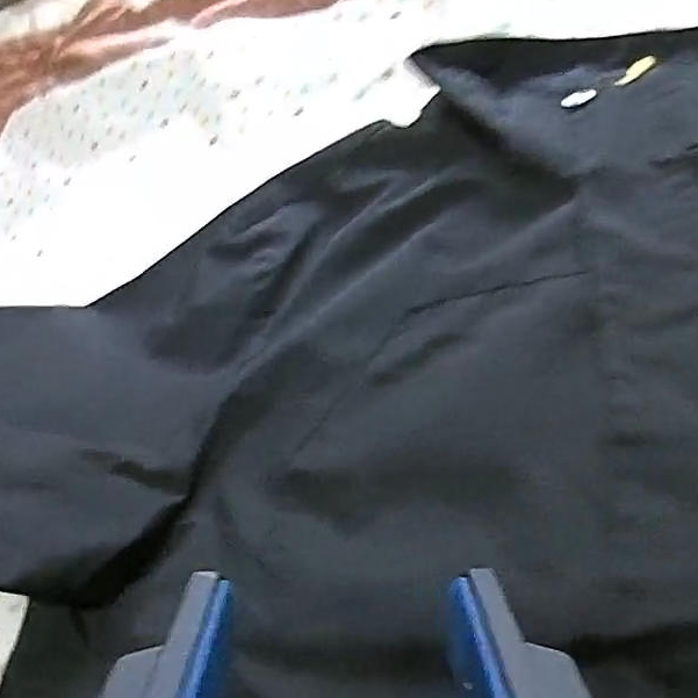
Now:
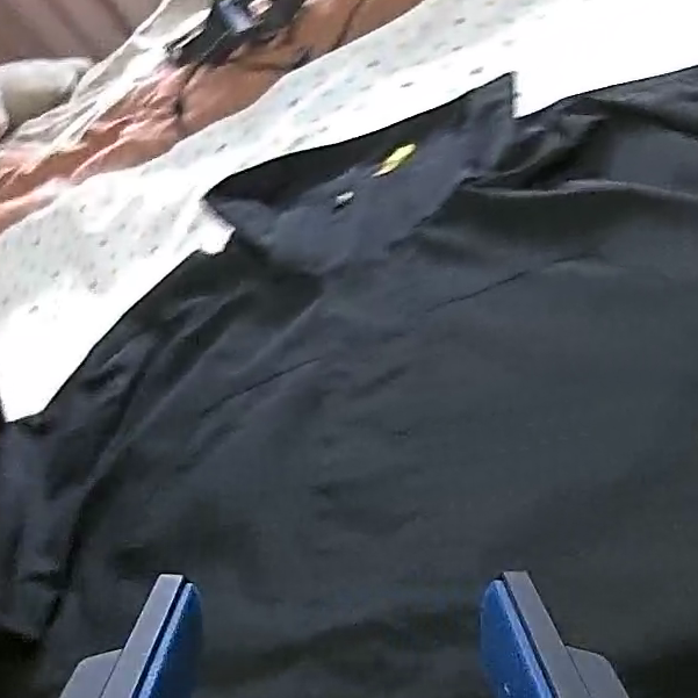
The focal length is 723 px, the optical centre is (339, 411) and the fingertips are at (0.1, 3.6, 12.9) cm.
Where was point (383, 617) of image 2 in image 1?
out of view
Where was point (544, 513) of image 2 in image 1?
out of view
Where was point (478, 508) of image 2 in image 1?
out of view
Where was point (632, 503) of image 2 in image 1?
out of view
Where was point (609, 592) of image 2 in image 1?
out of view
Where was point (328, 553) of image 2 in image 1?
[630, 522]
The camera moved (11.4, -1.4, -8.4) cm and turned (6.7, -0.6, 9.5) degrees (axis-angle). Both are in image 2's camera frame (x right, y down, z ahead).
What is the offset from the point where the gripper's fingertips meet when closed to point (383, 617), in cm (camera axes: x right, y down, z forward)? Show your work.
In image 1: out of view, so can't triangulate
Estimated depth ≈ 27.3 cm
Right of the camera ≈ 1.7 cm
Down from the camera ≈ 8.0 cm
From the fingertips = (right, down, depth) − fingertips = (1.7, 8.0, 27.3) − (0.1, 3.6, 12.9) = (1.6, 4.4, 14.4) cm
Between the fingers? no
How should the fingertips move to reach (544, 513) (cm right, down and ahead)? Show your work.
In image 1: out of view, so can't triangulate
Estimated depth ≈ 26.1 cm
Right of the camera ≈ 7.7 cm
Down from the camera ≈ 3.8 cm
From the fingertips = (right, down, depth) − fingertips = (7.7, 3.8, 26.1) − (0.1, 3.6, 12.9) = (7.6, 0.2, 13.2) cm
Between the fingers? no
